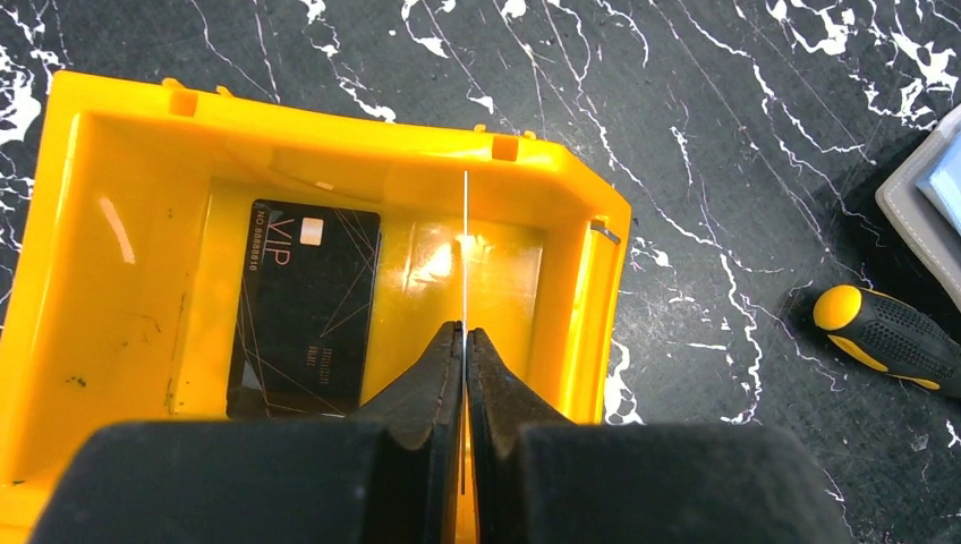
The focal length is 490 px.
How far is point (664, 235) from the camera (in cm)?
21.9
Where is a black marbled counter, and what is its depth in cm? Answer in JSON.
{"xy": [737, 149], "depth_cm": 22.3}
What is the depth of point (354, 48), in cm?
21.2
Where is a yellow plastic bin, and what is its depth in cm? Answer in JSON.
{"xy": [125, 285], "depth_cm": 15.9}
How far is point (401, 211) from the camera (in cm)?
20.5
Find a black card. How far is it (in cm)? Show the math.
Pixel: (303, 306)
Opposite edges: (239, 305), (368, 322)
Span in pixels = √((368 − 239)² + (322 − 305)²) = 130 px
Physical span ≈ 5.4 cm
Distance = focal length × physical span ÷ span in pixels = 490 × 5.4 ÷ 130 = 20.4 cm
